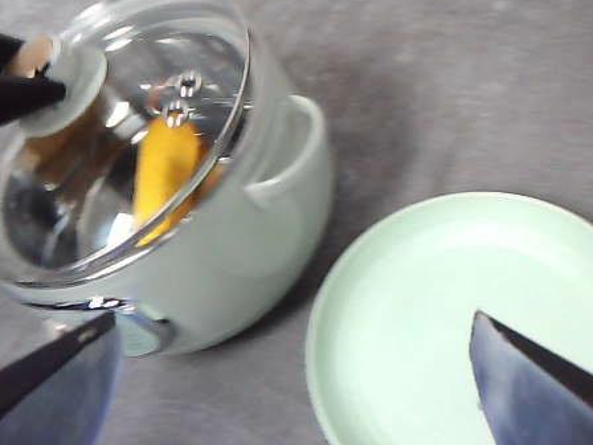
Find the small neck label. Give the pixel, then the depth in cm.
No small neck label in this image.
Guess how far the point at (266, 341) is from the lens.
43.5 centimeters.
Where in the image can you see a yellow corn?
(164, 167)
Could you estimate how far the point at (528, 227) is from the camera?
38.0 centimeters.
